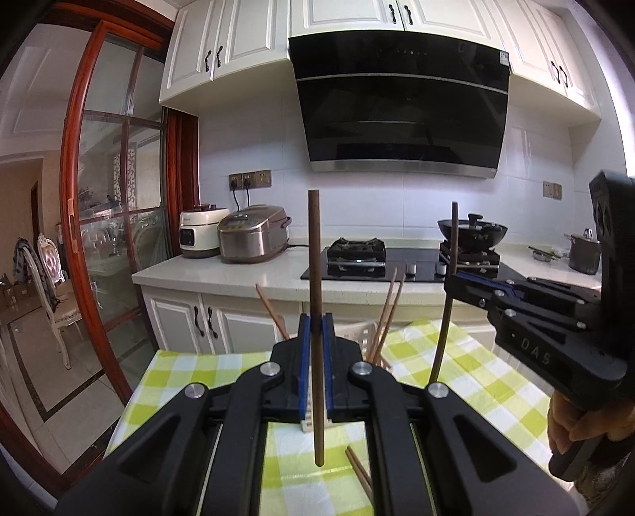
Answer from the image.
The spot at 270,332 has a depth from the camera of 30.7 in.
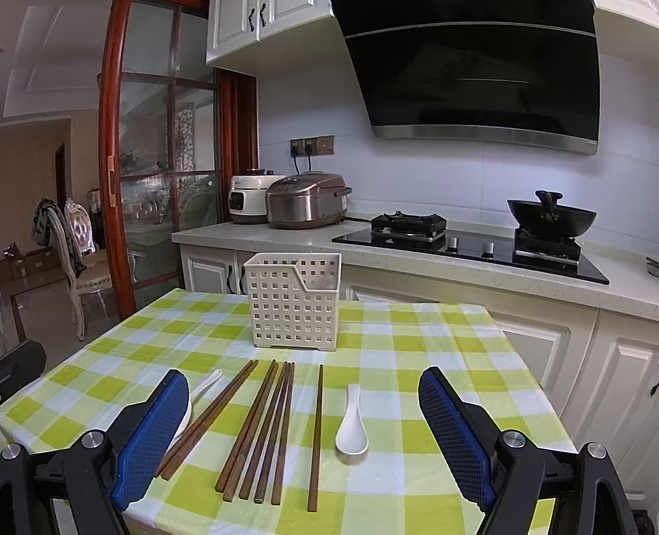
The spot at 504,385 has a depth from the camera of 15.9 in.
